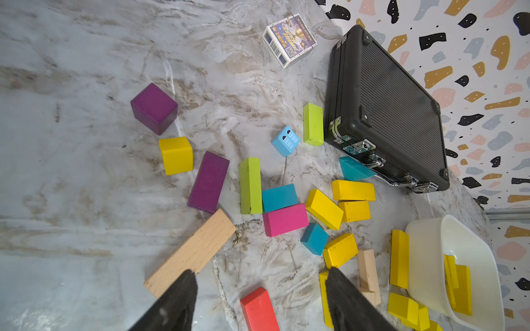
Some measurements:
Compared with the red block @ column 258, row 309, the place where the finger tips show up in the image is higher.
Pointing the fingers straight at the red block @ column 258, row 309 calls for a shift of 0.4 cm to the left and 12.3 cm down.
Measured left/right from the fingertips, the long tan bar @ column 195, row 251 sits 6.5 cm to the left.
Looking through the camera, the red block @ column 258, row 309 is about 19.7 cm away.
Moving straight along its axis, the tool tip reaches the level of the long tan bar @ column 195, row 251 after 6.6 cm.
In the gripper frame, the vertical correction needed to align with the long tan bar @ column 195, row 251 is 5.9 cm down.
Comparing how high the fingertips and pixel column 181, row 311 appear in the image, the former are higher.
